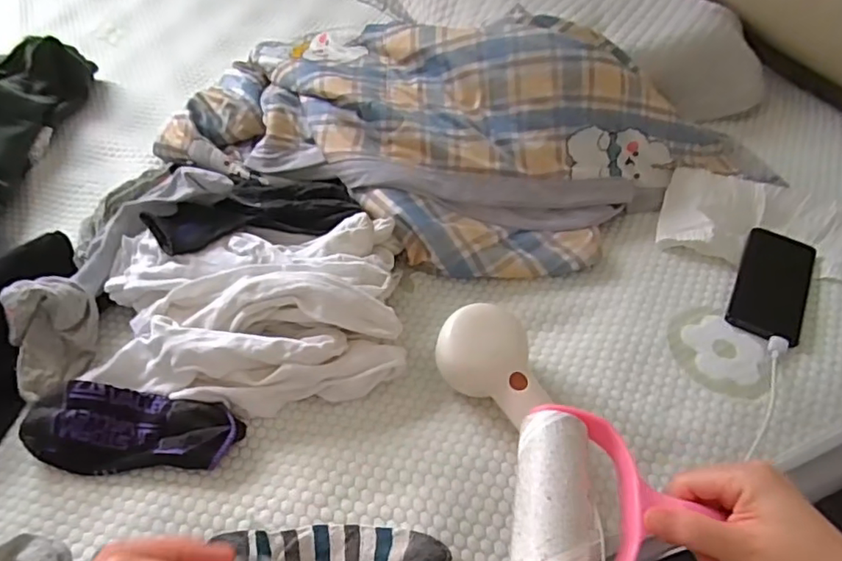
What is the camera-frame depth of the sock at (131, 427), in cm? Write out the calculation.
Edge pixels: (23, 418), (228, 451)
True span across the line of sight ≈ 18.0 cm
Apparent span = √((228 − 23)² + (451 − 418)²) = 208 px
Focal length ≈ 570 px
Distance from the camera = focal length × true span / apparent span = 570 × 18.0 / 208 = 49.3 cm
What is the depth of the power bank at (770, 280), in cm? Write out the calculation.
Edge pixels: (787, 237), (759, 337)
True span across the line of sight ≈ 10.9 cm
Apparent span = √((787 − 759)² + (337 − 237)²) = 104 px
Distance from the camera = focal length × true span / apparent span = 570 × 10.9 / 104 = 59.7 cm
